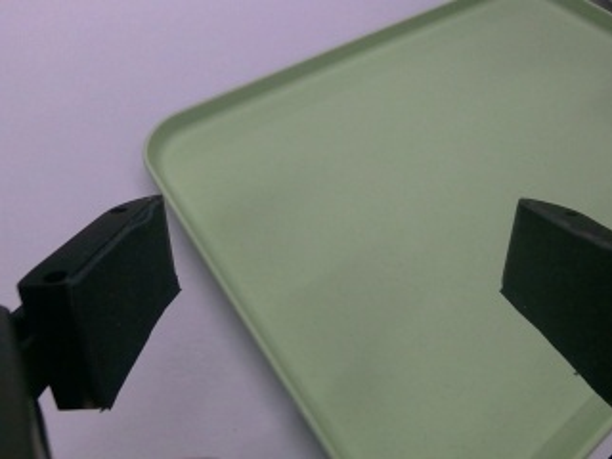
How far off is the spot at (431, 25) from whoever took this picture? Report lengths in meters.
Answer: around 0.339 meters
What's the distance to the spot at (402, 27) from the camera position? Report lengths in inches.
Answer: around 12.9 inches
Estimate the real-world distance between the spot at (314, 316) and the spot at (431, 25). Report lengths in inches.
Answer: around 10.6 inches
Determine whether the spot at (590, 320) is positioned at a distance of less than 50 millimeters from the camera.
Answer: no
